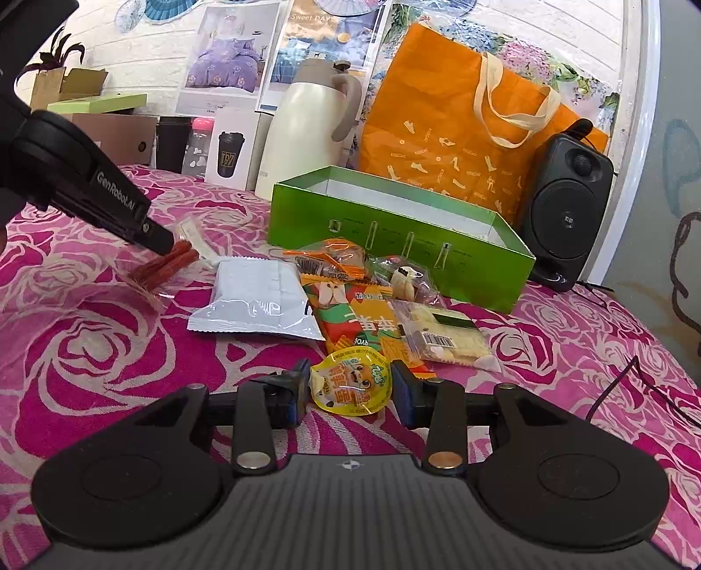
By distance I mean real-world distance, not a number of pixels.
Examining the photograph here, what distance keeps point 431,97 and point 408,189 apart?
15.9cm

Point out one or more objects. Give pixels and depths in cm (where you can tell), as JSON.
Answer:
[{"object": "barcode label", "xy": [446, 340], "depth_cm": 21.6}, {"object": "cream vacuum jug", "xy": [307, 132], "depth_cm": 46.5}, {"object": "orange-trimmed clear packet", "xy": [333, 258]}, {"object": "black loudspeaker", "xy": [565, 205], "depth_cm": 38.4}, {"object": "white foil pillow packet", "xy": [259, 298], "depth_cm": 19.4}, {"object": "cartoon lid", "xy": [350, 386], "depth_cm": 13.3}]

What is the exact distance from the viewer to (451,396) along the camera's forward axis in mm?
84

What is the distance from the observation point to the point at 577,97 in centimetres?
43.0

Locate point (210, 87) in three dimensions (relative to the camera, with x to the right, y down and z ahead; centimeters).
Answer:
(-30.4, -42.4, 56.2)

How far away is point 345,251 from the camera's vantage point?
25.1cm

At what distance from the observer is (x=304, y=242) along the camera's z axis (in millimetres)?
336

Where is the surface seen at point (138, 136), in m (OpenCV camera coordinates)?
(-0.488, -0.339, 0.571)

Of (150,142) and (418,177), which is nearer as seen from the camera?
(418,177)

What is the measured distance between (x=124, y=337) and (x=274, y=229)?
212 mm

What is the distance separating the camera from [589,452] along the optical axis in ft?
0.157

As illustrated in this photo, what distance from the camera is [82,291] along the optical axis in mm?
167

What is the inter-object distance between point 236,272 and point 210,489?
7.26 inches

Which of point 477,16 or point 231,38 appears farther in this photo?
point 231,38

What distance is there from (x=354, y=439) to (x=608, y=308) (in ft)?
1.769

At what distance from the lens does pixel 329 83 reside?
45.0 centimetres

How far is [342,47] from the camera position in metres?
0.497
